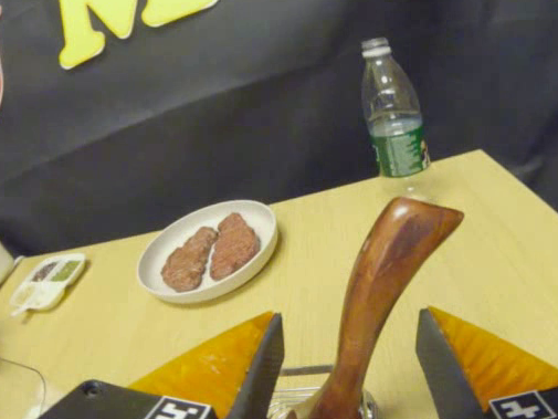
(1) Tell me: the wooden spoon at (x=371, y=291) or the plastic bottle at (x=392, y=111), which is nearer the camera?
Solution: The wooden spoon is closest.
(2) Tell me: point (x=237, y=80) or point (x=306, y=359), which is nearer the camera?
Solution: Point (x=306, y=359) is closest.
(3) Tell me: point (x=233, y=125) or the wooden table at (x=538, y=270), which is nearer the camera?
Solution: The wooden table at (x=538, y=270) is closest.
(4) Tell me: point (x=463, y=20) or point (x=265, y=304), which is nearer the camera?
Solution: Point (x=265, y=304) is closest.
